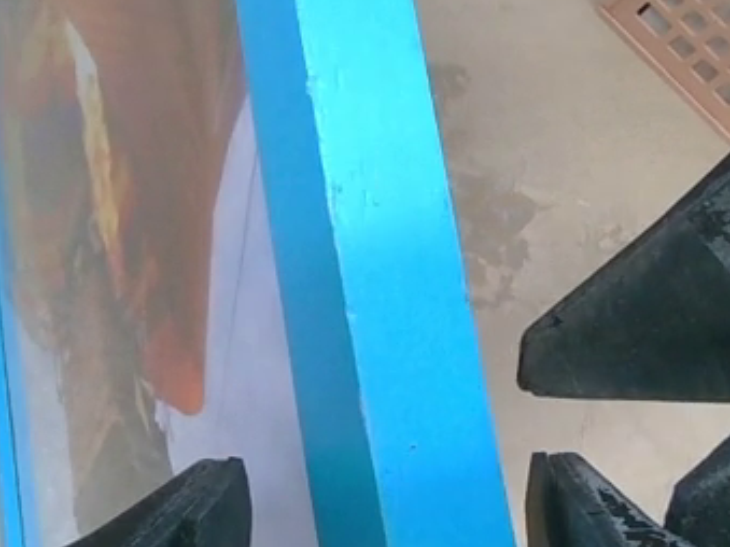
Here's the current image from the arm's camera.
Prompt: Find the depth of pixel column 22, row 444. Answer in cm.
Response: 38.7cm

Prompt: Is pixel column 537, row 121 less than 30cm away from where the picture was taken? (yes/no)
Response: No

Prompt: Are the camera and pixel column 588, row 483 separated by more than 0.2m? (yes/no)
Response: No

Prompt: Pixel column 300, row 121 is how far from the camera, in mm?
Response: 128mm

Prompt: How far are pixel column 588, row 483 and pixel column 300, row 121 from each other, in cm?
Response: 6.3cm

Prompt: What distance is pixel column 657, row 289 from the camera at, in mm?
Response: 181mm

